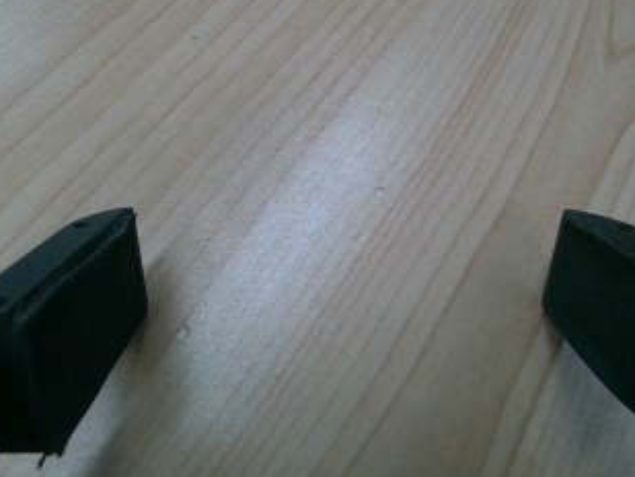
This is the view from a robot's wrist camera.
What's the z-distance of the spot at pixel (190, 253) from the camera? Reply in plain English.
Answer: Along the camera's viewing axis, the spot at pixel (190, 253) is 10.4 centimeters out.
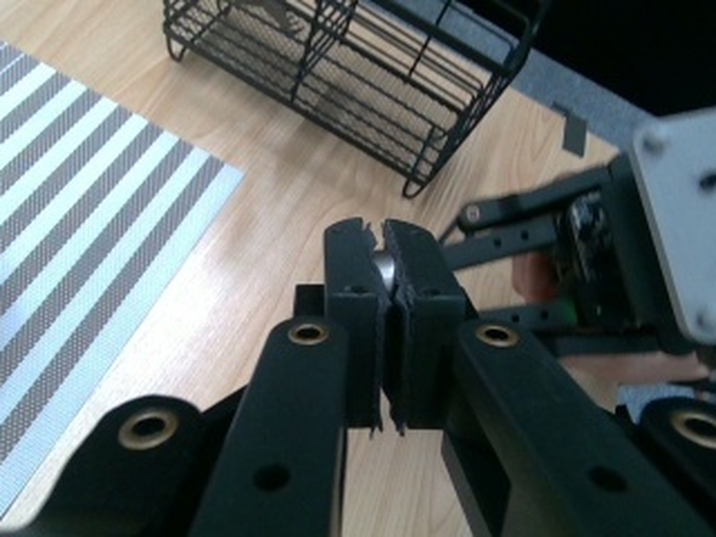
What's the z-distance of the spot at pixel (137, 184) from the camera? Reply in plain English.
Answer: Along the camera's viewing axis, the spot at pixel (137, 184) is 29.2 centimeters out.
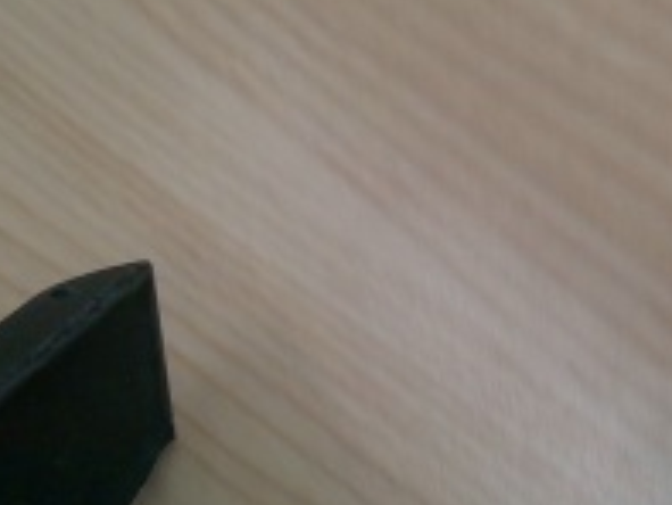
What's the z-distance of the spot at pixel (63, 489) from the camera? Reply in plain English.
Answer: Along the camera's viewing axis, the spot at pixel (63, 489) is 7.2 centimeters out.
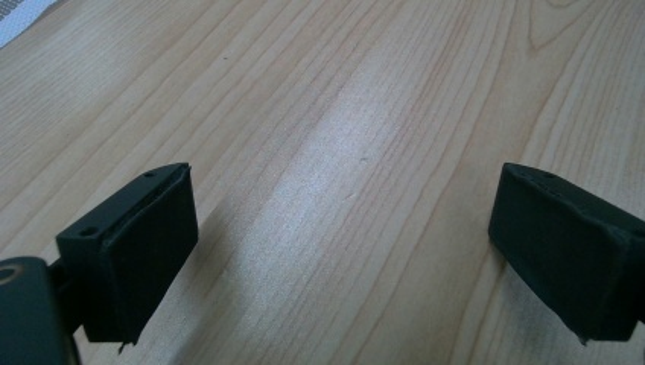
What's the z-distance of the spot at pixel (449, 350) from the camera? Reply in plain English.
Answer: Along the camera's viewing axis, the spot at pixel (449, 350) is 8.8 centimeters out.
